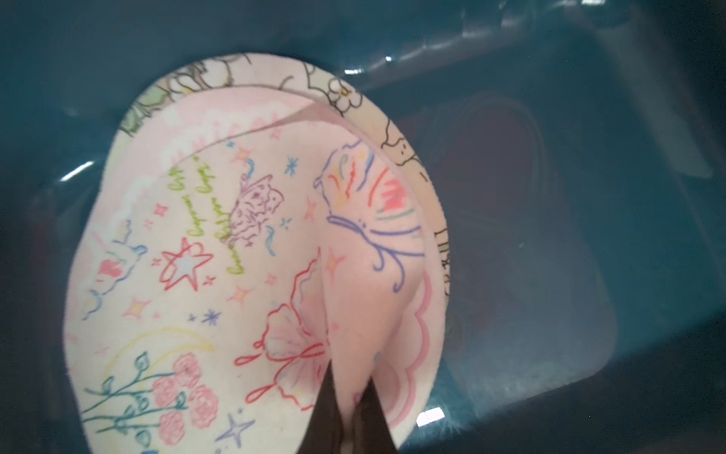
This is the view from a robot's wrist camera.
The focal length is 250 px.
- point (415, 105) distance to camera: 13 cm
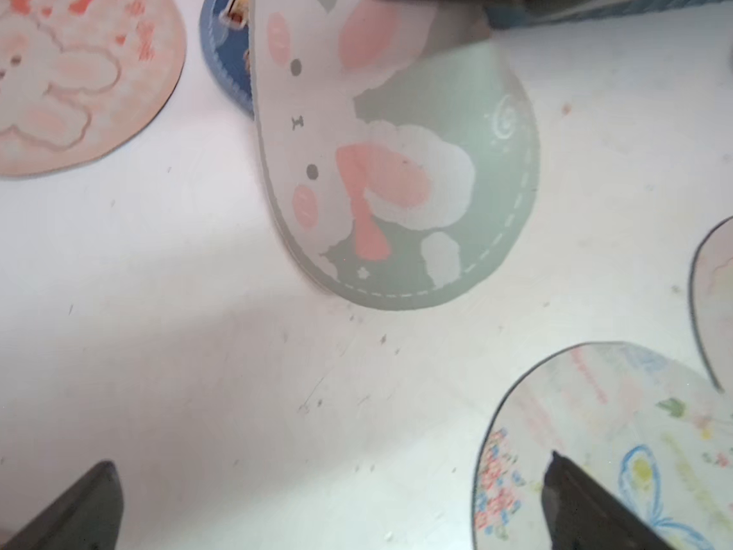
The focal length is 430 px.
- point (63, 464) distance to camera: 19 cm
